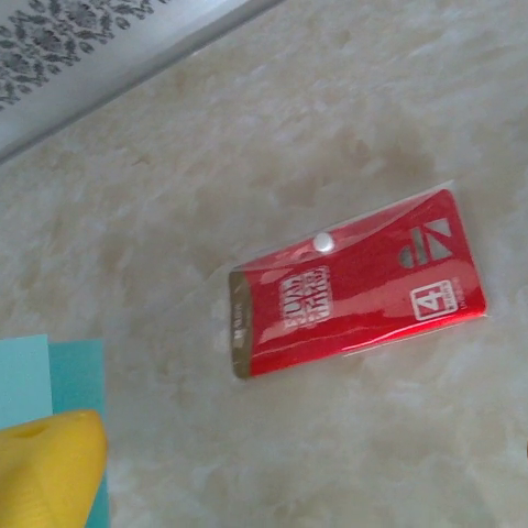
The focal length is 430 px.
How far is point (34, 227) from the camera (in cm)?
49.4
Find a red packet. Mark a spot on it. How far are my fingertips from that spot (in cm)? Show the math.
Where the fingertips would meet: pixel (318, 432), depth ≈ 9.3 cm
Red packet: pixel (354, 288), depth ≈ 25.7 cm
Ahead = object depth - fingertip depth = 25.7 - 9.3 = 16.4 cm
Right of the fingertips ≈ 2.2 cm
Down from the fingertips ≈ -2.3 cm
Total distance = √(ahead² + right² + down²) = √(16.4² + 2.2² + (-2.3)²) = 16.7 cm
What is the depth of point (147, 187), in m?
0.41
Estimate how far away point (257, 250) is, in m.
0.32
